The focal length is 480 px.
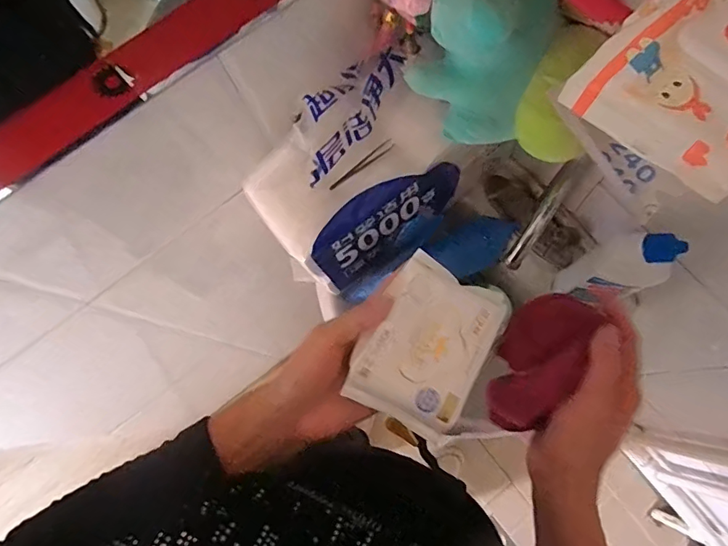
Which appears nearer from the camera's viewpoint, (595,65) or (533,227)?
(595,65)

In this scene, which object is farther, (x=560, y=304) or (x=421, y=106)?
(x=421, y=106)

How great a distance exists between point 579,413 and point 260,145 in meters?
0.450

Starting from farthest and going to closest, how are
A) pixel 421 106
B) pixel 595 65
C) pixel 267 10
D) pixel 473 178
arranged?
pixel 473 178 > pixel 421 106 > pixel 267 10 > pixel 595 65

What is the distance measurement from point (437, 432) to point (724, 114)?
27.9 centimetres

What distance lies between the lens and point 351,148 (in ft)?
1.819

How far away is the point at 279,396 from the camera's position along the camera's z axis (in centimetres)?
37.8

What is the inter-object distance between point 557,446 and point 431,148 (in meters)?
0.358

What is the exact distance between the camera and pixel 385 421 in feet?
1.965

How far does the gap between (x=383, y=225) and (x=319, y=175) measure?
0.113 metres

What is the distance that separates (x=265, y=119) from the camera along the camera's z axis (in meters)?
0.565

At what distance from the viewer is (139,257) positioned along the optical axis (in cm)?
61.9

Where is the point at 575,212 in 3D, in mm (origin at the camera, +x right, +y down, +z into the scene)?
(321, -91, 701)

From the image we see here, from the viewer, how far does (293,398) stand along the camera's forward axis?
0.377 meters

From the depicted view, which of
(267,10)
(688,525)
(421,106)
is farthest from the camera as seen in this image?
(688,525)

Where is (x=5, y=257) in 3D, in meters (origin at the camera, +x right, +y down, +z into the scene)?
(-0.331, -0.015, 0.483)

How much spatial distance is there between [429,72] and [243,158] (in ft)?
0.816

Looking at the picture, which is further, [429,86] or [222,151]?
[222,151]

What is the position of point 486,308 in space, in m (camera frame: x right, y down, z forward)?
(0.095, 0.027, 0.363)

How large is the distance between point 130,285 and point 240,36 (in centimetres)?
36.6

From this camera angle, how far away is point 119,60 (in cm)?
40.2

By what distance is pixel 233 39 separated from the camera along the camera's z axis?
45.2 centimetres

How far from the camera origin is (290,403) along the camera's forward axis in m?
0.377
